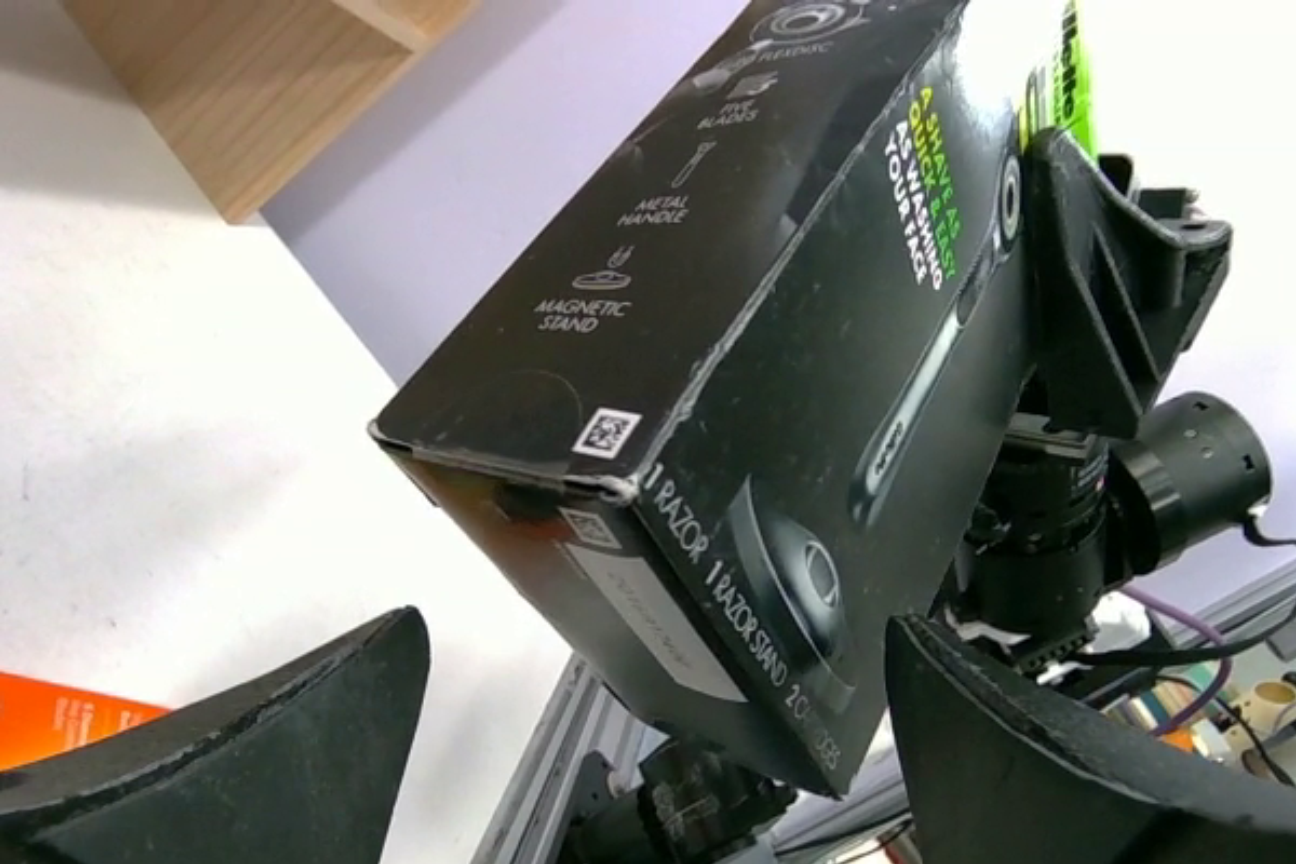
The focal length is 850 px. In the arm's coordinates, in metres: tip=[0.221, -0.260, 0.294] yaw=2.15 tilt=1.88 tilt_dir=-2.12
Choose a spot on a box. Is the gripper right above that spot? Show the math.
Box: at (713, 422)
Spot straight below the gripper: (658, 625)
Error right in the picture ≈ -0.029 m (measured parallel to the ground, though from here the point appears right of the landing spot)
Error up in the picture ≈ -0.029 m (measured parallel to the ground, though from here the point appears above the landing spot)
Picture right, in the arm's axes = (cos(yaw), sin(yaw)) = (cos(2.15), sin(2.15)) = (-0.547, 0.837)
Picture up, in the arm's axes = (-sin(yaw), cos(yaw)) = (-0.837, -0.547)
Move = error right * picture right + error up * picture up = -0.029 * (-0.547, 0.837) + (-0.029) * (-0.837, -0.547) = (0.040, -0.008) m
Goal = tip + move = (0.221, -0.260) + (0.040, -0.008) = (0.261, -0.268) m
Distance to move = sqrt(0.040^2 + (-0.008)^2) = 0.041 m
Lined up (within 0.02 m)? 0.041 >= 0.02, so no
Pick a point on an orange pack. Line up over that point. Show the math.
Orange pack: at (46, 718)
Spot straight below the gripper: (658, 625)
Error right in the picture ≈ -0.058 m
Error up in the picture ≈ 0.127 m (measured parallel to the ground, though from here the point appears below the landing spot)
Picture right, in the arm's axes = (cos(yaw), sin(yaw)) = (cos(2.15), sin(2.15)) = (-0.547, 0.837)
Picture up, in the arm's axes = (-sin(yaw), cos(yaw)) = (-0.837, -0.547)
Move = error right * picture right + error up * picture up = -0.058 * (-0.547, 0.837) + 0.127 * (-0.837, -0.547) = (-0.075, -0.118) m
Goal = tip + move = (0.221, -0.260) + (-0.075, -0.118) = (0.146, -0.378) m
Distance to move = sqrt((-0.075)^2 + (-0.118)^2) = 0.140 m
Lined up before the move (within 0.02 m)? 0.140 >= 0.02, so no
